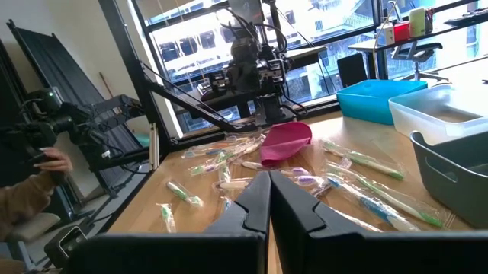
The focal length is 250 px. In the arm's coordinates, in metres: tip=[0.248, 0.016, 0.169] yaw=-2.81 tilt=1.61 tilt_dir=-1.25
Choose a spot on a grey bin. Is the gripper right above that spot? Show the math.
Grey bin: at (454, 186)
Where the gripper would land: below the picture
Offset right in the picture ≈ 0.178 m
Offset up in the picture ≈ 0.136 m
Picture right, in the arm's axes = (cos(yaw), sin(yaw)) = (cos(-2.81), sin(-2.81)) = (-0.946, -0.326)
Picture up, in the arm's axes = (-sin(yaw), cos(yaw)) = (0.326, -0.946)
Move = offset right · picture right + offset up · picture up = 0.178 · (-0.946, -0.326) + 0.136 · (0.326, -0.946) = (-0.124, -0.187) m
New position = tip + move = (0.248, 0.016) + (-0.124, -0.187) = (0.124, -0.171) m
Distance to move = √((-0.124)² + (-0.187)²) = 0.224 m
Lined up (within 0.02 m)? 0.224 ≥ 0.02, so no
